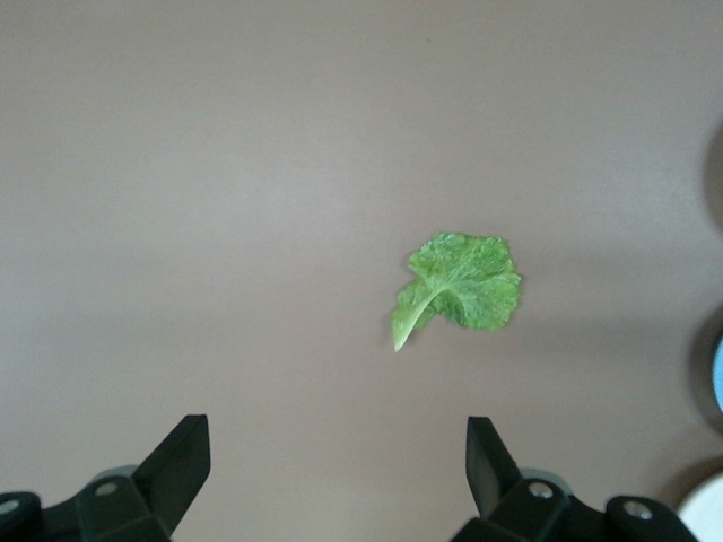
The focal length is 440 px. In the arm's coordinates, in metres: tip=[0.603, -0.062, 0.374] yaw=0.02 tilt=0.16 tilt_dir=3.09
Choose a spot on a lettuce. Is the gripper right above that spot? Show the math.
Lettuce: at (465, 282)
Where the gripper would land: (404, 303)
Error right in the image ≈ 0.072 m
Error up in the image ≈ 0.027 m
Image right, in the arm's axes = (cos(yaw), sin(yaw)) = (cos(0.02), sin(0.02)) = (1.000, 0.020)
Image up, in the arm's axes = (-sin(yaw), cos(yaw)) = (-0.020, 1.000)
Move = error right × image right + error up × image up = 0.072 × (1.000, 0.020) + 0.027 × (-0.020, 1.000) = (0.071, 0.028) m
New position = tip + move = (0.603, -0.062) + (0.071, 0.028) = (0.674, -0.034) m
Distance to move = √(0.071² + 0.028²) = 0.076 m
Lined up (within 0.02 m)? 0.076 ≥ 0.02, so no
